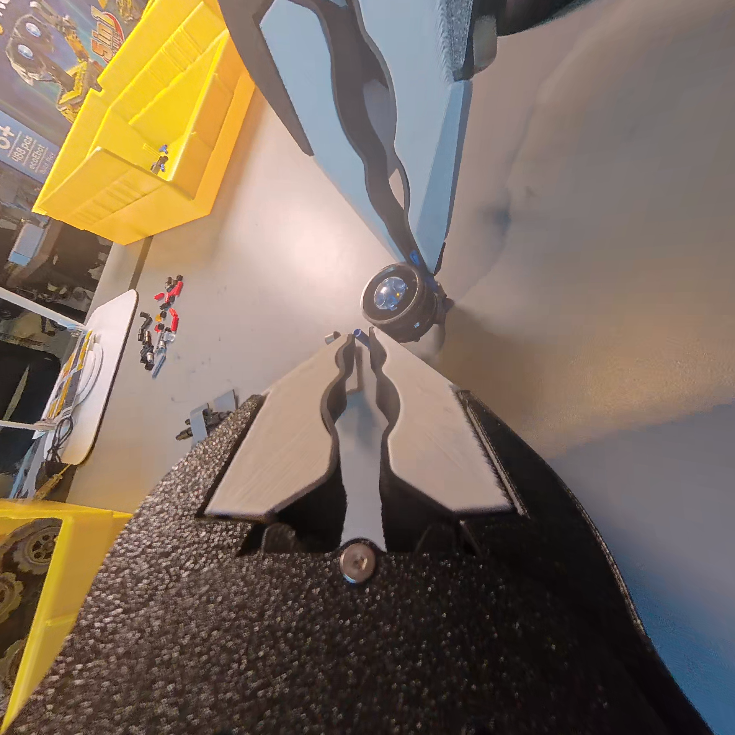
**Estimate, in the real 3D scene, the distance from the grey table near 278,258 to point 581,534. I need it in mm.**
About 260 millimetres apart.

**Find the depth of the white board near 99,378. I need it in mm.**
The white board near 99,378 sits about 389 millimetres away.

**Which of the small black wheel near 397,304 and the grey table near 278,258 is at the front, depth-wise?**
the small black wheel

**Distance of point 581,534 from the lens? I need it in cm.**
It's about 6.0 centimetres away.

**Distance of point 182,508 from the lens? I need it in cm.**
It's 6.4 centimetres away.

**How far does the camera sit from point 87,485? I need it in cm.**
The camera is 33.0 centimetres from point 87,485.

